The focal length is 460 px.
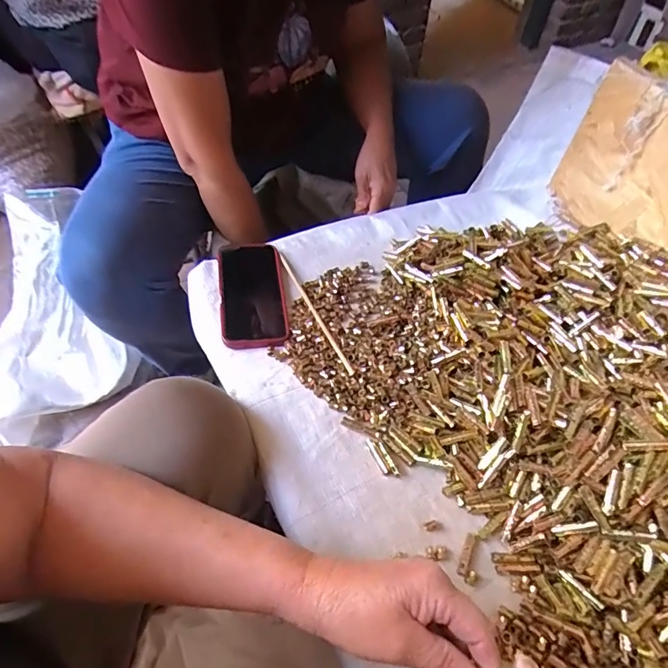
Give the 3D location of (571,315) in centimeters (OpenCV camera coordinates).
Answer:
(28.8, -2.2, 56.1)

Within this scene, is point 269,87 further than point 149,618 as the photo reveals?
Yes

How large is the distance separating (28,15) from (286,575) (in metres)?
1.023

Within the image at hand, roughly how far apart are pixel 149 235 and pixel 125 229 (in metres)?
0.028

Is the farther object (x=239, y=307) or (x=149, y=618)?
(x=239, y=307)

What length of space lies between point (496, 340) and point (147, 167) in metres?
0.511

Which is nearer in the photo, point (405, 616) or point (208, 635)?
point (405, 616)

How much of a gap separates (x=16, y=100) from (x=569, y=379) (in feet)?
3.697

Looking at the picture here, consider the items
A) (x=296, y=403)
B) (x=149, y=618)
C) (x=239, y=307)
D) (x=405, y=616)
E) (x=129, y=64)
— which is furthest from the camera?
(x=239, y=307)

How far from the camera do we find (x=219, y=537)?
31.0 cm

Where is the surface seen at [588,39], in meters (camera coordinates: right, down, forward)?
(1.078, -1.243, 2.033)

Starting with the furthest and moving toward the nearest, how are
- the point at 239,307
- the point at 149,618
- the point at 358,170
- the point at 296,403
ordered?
the point at 239,307 > the point at 358,170 > the point at 296,403 > the point at 149,618

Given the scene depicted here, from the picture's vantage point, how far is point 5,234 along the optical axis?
1054mm

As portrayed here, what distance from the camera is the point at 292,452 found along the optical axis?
45.9 cm

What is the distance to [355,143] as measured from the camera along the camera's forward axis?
741mm

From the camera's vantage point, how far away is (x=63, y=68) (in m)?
0.900

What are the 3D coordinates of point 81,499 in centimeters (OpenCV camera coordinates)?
(-17.1, 11.3, 30.4)

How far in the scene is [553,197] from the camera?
691 mm

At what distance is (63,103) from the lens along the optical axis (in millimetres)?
969

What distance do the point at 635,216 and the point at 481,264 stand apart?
0.710ft

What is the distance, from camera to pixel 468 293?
22.14 inches

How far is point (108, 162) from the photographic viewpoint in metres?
0.656

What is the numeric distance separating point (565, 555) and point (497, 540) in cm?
5.7
